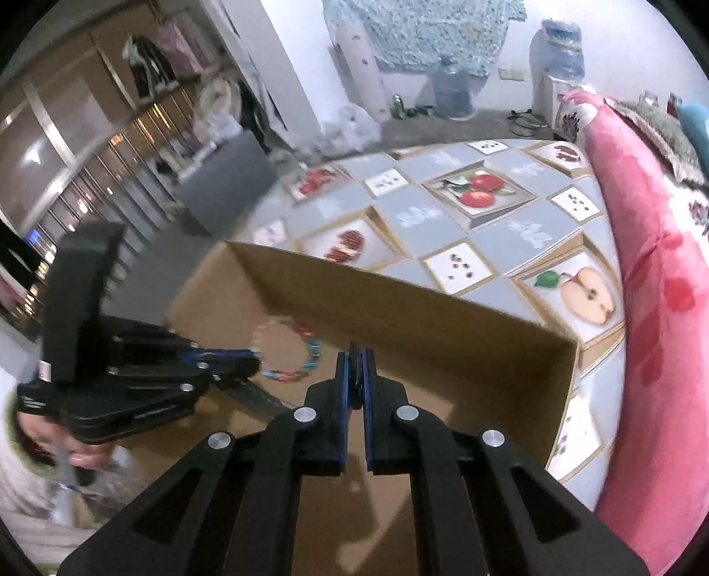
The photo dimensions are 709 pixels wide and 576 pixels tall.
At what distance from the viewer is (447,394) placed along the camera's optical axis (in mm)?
212

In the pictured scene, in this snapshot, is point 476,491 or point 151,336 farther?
point 151,336

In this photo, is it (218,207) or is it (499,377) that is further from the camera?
(218,207)

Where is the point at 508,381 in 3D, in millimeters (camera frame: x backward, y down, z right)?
(-176, 69, 115)

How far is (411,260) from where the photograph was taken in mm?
312

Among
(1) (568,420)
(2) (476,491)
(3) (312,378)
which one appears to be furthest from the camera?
(3) (312,378)

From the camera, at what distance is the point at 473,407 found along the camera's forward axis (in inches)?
7.79

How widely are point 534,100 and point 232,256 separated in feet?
6.943

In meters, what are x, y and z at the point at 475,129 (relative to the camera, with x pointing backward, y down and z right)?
(-1.397, -0.983, 0.751)

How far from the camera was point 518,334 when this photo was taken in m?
0.131

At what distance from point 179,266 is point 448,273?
1.664 meters

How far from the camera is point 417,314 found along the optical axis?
0.587ft

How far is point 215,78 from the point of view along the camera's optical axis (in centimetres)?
138.3

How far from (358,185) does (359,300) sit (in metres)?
0.285

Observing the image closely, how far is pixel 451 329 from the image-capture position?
168mm

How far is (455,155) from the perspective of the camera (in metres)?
0.410

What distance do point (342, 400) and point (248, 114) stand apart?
2.063m

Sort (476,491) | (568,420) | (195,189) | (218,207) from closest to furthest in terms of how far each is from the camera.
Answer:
(476,491), (568,420), (195,189), (218,207)

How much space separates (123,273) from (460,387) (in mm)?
2595

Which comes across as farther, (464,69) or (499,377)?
(464,69)

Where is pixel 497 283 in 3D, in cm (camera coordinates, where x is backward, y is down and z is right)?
(-25.8, -0.5, 14.7)

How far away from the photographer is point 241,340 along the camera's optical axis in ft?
0.974

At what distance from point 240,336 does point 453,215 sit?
0.983ft
